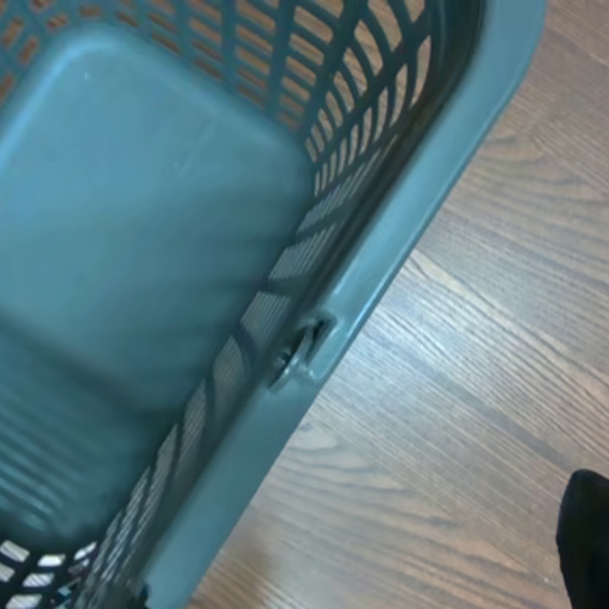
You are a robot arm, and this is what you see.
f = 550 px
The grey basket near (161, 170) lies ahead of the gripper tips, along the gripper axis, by 14 in.
